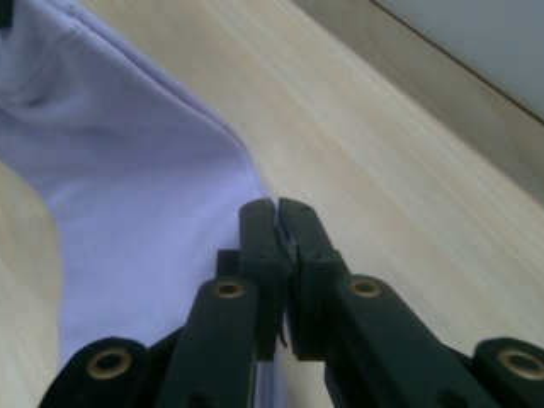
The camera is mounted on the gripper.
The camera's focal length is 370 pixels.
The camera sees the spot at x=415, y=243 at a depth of 140 mm.
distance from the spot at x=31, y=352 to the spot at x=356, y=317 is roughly 119 mm
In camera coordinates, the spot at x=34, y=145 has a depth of 140 mm.
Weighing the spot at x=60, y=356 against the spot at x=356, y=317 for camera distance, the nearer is the spot at x=356, y=317.
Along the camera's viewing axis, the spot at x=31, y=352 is 122 mm out.
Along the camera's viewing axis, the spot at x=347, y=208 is 146 mm out.
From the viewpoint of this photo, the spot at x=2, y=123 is 136 mm away.
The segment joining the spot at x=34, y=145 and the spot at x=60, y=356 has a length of 82 mm.
